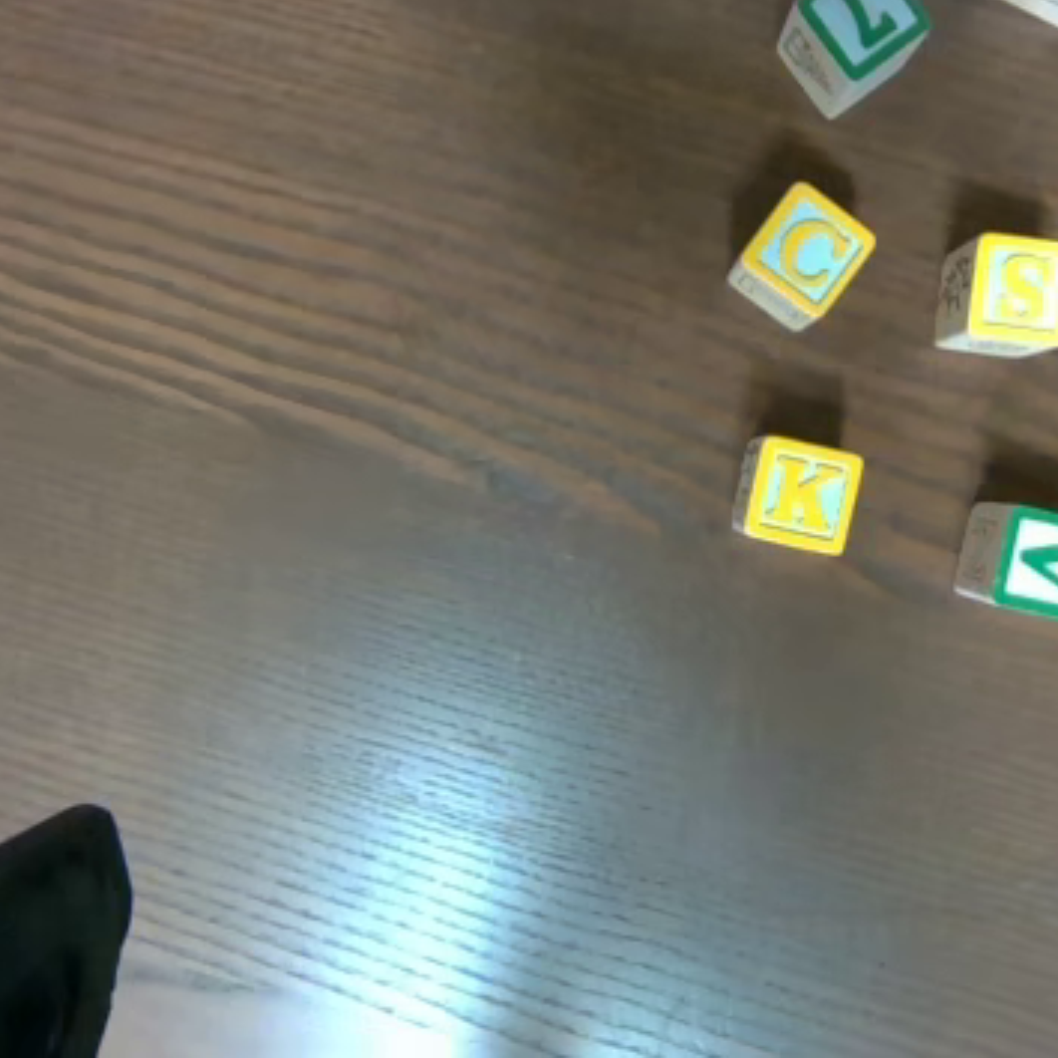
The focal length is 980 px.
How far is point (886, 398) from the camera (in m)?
0.314
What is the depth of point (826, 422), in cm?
31.5
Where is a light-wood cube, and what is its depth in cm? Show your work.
Pixel: (1002, 312)
Edges: (999, 357), (1012, 238)
Span in the image = √((1012 - 999)² + (357 - 238)²) = 120 px
Actual span ≈ 3.4 cm
Distance = focal length × actual span / span in the image = 980 × 3.4 / 120 = 27.8 cm
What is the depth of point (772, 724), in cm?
31.9
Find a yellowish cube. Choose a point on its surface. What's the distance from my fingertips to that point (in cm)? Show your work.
Where the fingertips would meet: at (586, 865), depth ≈ 9.5 cm
Yellowish cube: at (805, 255), depth ≈ 28.3 cm
Ahead = object depth - fingertip depth = 28.3 - 9.5 = 18.8 cm
Right of the fingertips ≈ 6.2 cm
Down from the fingertips ≈ -11.1 cm
Distance = √(ahead² + right² + down²) = √(18.8² + 6.2² + (-11.1)²) = 22.7 cm
